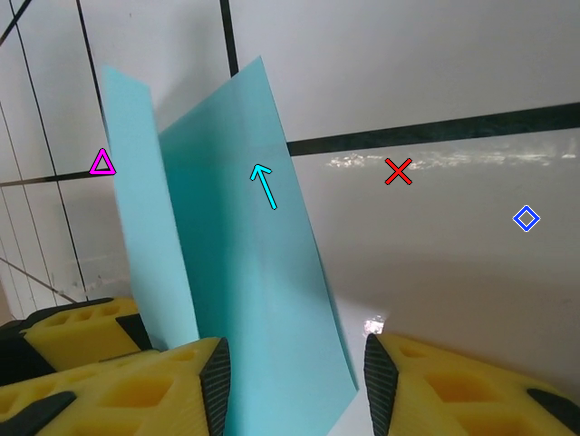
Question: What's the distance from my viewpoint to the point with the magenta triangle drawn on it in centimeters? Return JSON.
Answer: {"value_cm": 18.5}

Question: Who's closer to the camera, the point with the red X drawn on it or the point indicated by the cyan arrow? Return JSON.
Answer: {"value": "point with the red X drawn on it"}

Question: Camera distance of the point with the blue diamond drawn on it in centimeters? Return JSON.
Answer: {"value_cm": 6.5}

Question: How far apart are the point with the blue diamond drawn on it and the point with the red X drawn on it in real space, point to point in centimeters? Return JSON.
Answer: {"value_cm": 2.6}

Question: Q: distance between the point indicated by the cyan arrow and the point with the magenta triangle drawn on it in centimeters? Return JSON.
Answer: {"value_cm": 11.6}

